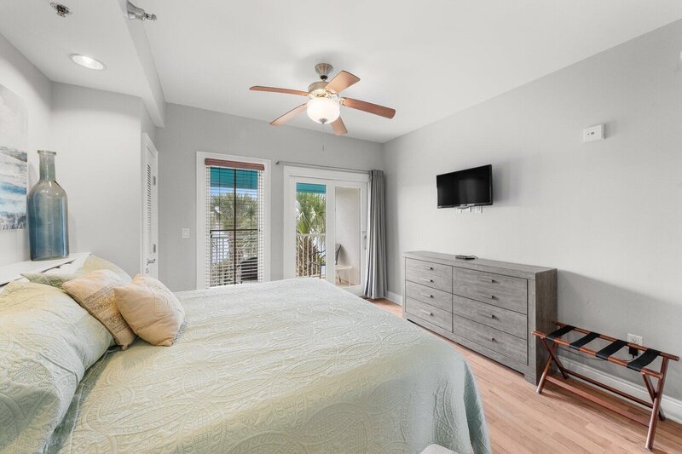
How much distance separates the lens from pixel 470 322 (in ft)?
9.01

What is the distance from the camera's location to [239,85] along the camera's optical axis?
2.73 meters

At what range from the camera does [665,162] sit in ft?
6.26

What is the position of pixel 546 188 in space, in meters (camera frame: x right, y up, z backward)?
(1.90, 0.35, -2.54)

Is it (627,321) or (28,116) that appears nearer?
(28,116)

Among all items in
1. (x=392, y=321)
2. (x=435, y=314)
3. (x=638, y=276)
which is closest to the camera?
(x=392, y=321)

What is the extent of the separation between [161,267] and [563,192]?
412cm

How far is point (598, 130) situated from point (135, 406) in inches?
129

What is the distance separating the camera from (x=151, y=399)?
0.90 meters

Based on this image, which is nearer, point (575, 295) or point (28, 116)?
point (28, 116)

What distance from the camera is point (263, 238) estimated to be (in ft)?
12.0

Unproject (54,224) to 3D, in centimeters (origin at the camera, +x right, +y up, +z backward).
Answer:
(-190, 2, -183)

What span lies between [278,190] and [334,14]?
232 cm

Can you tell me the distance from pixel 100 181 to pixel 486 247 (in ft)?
12.1

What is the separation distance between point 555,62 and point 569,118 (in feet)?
1.60

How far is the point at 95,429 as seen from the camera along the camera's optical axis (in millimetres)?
781

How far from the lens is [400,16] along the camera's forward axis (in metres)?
1.81

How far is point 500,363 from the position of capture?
2541 millimetres

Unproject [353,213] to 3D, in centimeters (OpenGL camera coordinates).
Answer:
(20, 22, -453)

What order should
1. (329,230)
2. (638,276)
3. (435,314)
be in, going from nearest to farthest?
1. (638,276)
2. (435,314)
3. (329,230)

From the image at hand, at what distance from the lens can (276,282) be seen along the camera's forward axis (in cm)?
254

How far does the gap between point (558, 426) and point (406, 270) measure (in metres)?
1.98

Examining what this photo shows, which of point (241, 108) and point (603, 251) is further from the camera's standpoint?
point (241, 108)
